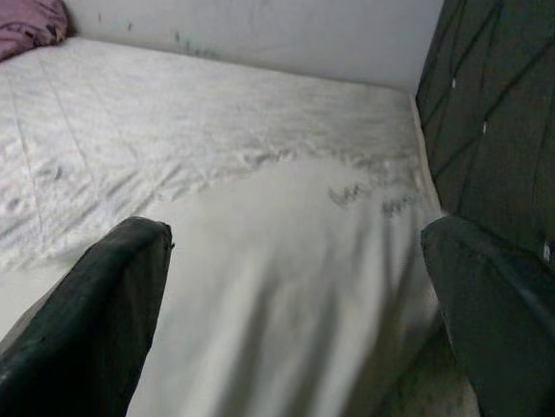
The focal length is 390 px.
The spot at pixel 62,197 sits 639 millimetres from the camera.
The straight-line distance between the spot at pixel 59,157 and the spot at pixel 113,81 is 429 millimetres.
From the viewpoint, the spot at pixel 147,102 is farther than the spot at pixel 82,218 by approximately 373 millimetres.
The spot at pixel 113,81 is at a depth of 1078 millimetres.
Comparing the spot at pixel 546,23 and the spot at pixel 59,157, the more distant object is the spot at pixel 59,157.
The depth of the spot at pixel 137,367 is 80 millimetres.
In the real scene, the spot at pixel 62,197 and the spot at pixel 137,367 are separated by 648 millimetres, point to point.
